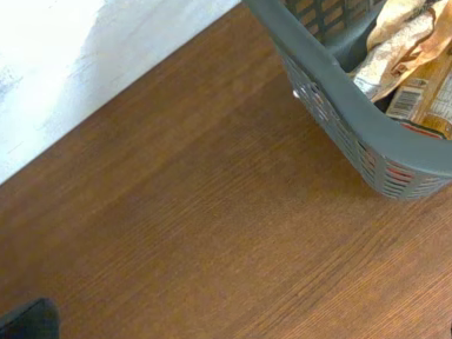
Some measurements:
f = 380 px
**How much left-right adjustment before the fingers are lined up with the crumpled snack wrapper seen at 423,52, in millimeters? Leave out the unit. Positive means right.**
170

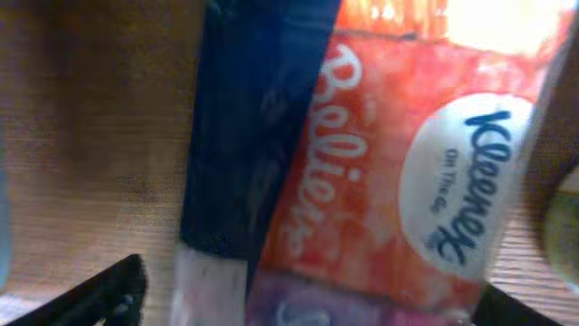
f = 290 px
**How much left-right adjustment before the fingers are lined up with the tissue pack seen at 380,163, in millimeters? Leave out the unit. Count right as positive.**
20

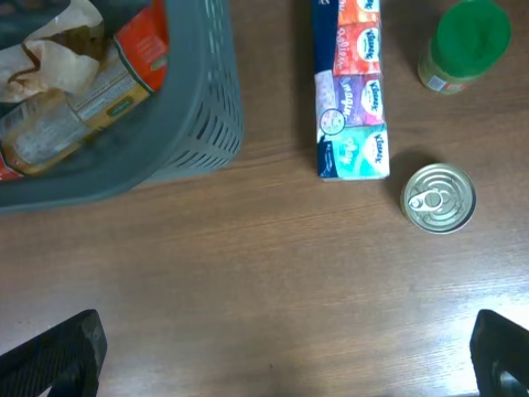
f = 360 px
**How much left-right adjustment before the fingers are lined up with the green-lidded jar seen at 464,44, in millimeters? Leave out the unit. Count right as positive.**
162

